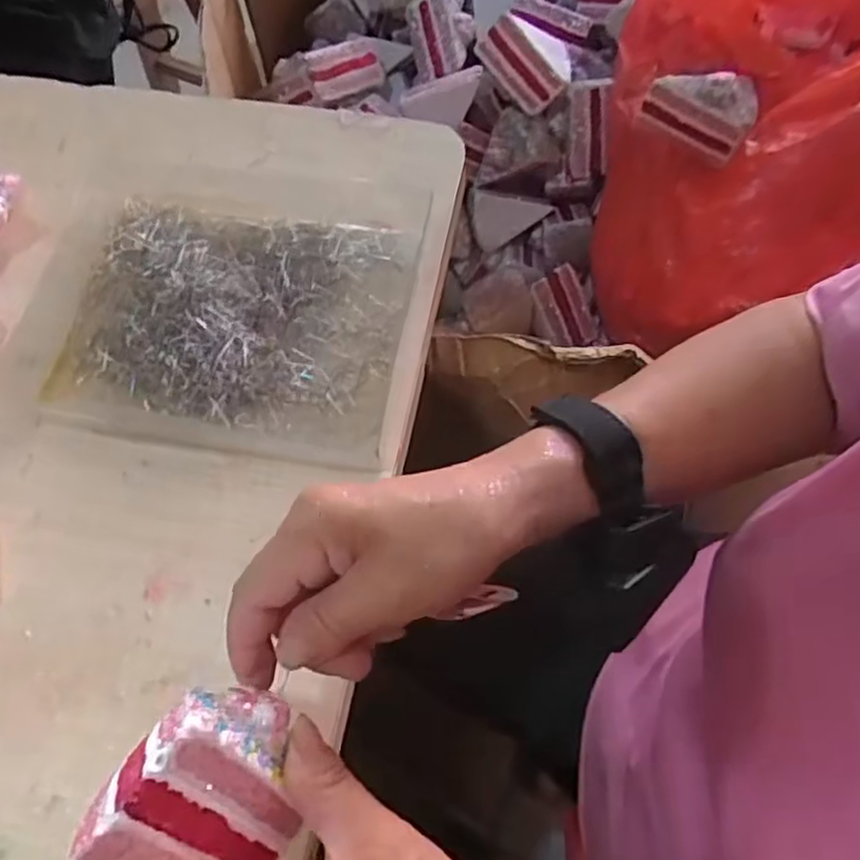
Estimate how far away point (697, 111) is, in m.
0.626
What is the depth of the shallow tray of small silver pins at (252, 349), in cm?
41.9
